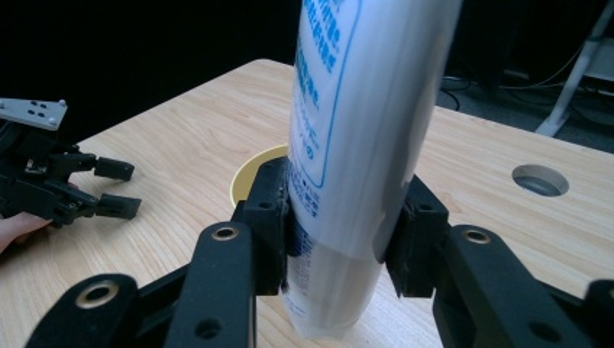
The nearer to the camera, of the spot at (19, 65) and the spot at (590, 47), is the spot at (19, 65).
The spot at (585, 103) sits 1.558 m from the camera.
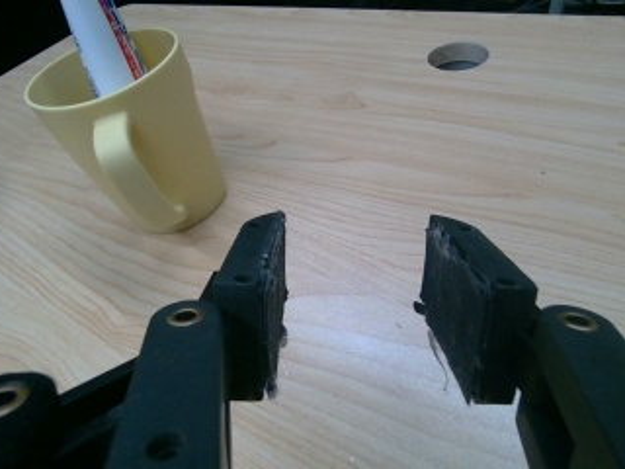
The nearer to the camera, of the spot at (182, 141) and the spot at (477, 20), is the spot at (182, 141).
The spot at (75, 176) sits 0.352 m from the camera.
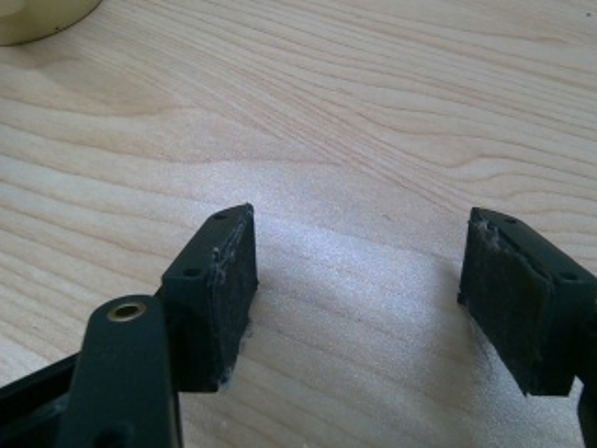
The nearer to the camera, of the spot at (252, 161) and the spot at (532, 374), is the spot at (532, 374).
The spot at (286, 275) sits 0.110 m from the camera.
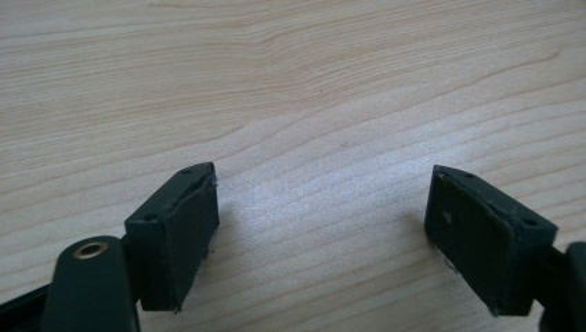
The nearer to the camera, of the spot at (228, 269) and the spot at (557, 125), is the spot at (228, 269).
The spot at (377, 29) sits 0.157 m from the camera.
